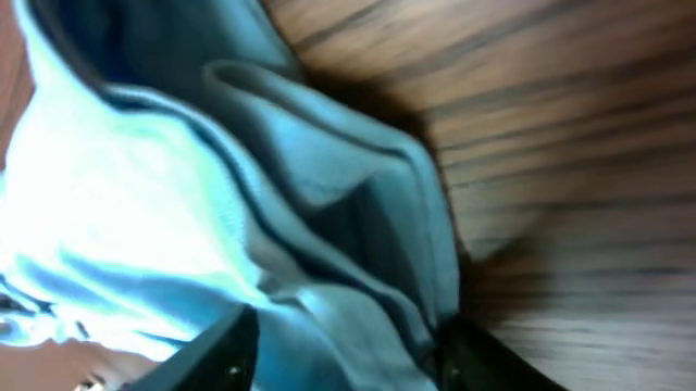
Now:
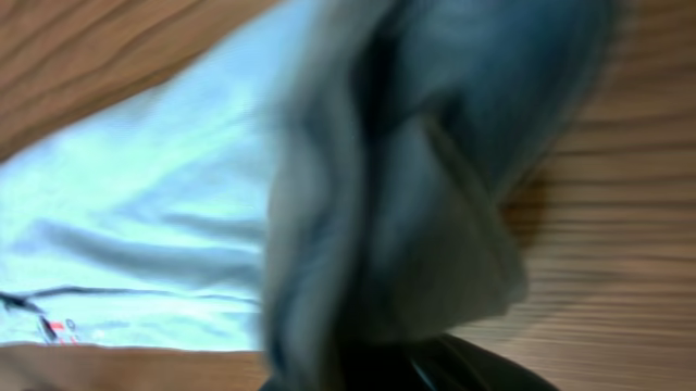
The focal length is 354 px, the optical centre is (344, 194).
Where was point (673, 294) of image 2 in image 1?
[586, 279]
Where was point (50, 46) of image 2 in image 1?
out of view
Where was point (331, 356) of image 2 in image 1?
on the gripper
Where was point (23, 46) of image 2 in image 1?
out of view
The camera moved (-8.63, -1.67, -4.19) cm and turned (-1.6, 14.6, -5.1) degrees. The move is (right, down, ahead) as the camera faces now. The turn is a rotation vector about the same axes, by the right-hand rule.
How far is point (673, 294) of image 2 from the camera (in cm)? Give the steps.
Same point in image 1: (586, 279)
Lens distortion: small
With the camera's turn undone = (586, 279) rotated by (1.6, -14.6, 5.1) degrees = (464, 274)
Disparity in x = 464 - 673 = -209 px
Pixels from centre = 464 - 344 = 120 px
Depth = (focal length * move right - pixels from centre * move ahead) / disparity = (354 * (-8.63) - 120 * (-4.19)) / (-209) = (-3055.02 - (-502.8)) / (-209) = -2552.22 / (-209) = 12.2 cm
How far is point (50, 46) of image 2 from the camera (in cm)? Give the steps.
Same point in image 1: out of view, so can't triangulate
Depth by eye ≈ 13.9 cm
